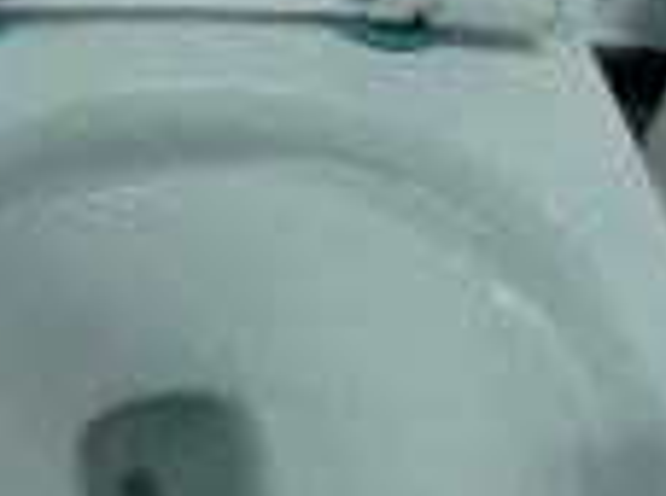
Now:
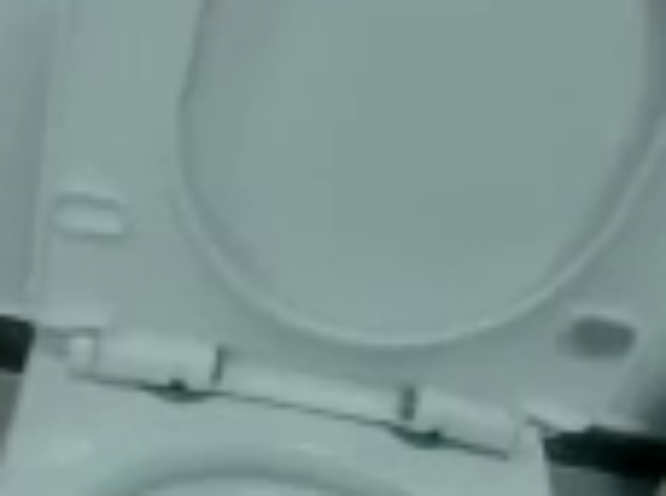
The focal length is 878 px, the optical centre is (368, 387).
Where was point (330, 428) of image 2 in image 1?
[232, 41]
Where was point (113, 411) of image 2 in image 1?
out of view
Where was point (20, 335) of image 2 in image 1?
out of view
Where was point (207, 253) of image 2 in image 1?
out of view
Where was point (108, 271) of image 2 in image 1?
out of view
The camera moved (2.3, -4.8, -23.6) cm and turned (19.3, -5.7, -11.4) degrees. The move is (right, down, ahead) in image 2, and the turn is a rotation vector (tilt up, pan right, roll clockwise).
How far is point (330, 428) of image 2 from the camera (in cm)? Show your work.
Match in image 1: (232, 41)
Lens distortion: too large to triangulate
Estimated depth ~ 56.9 cm
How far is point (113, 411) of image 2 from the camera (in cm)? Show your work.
Match in image 1: out of view, so can't triangulate
Estimated depth ~ 52.6 cm
